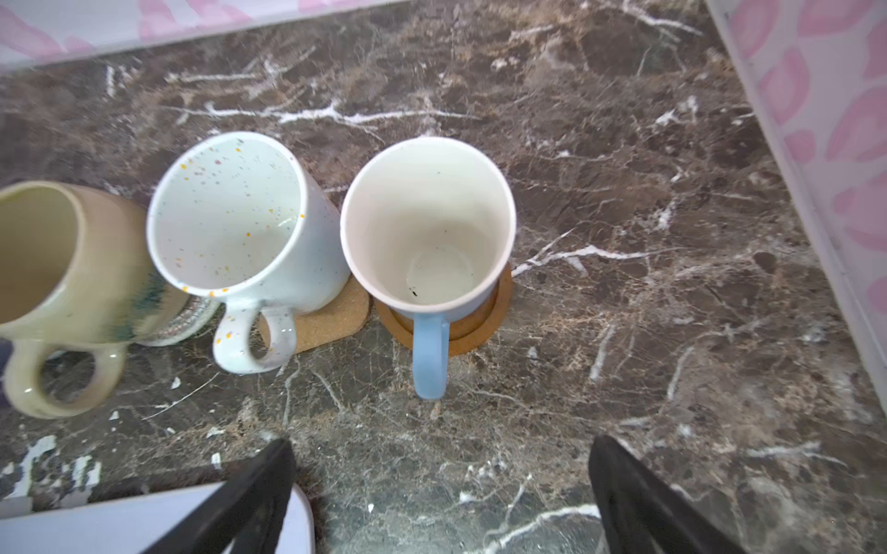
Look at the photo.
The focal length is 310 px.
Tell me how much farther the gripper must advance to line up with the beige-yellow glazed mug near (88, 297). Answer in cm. 9.6 cm
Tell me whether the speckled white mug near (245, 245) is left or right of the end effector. Left
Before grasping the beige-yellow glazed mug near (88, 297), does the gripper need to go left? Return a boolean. True
